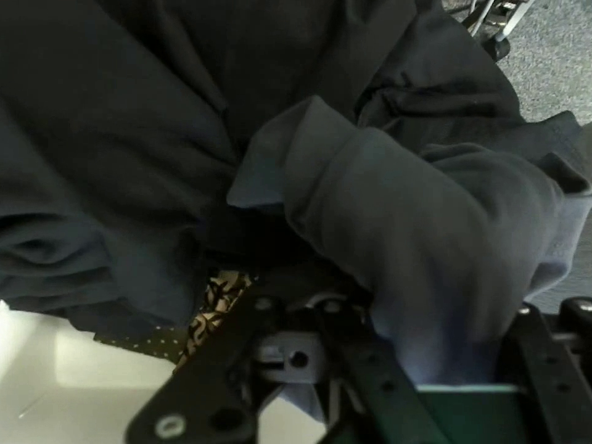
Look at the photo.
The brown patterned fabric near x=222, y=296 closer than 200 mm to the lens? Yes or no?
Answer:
no
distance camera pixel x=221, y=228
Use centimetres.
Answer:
approximately 29.5 cm
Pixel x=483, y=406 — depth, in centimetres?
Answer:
approximately 8.9 cm
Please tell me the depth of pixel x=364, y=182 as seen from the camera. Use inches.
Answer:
approximately 5.1 in
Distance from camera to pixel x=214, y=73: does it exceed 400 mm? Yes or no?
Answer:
no
